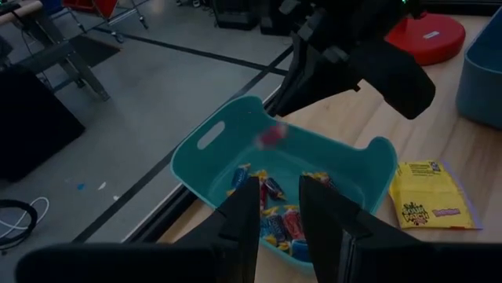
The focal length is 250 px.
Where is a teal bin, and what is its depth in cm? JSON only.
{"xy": [216, 148], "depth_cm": 32.0}
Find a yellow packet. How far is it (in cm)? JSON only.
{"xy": [433, 205], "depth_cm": 25.2}
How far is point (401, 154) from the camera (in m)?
0.31
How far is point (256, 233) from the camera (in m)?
0.08
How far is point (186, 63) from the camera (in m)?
2.45
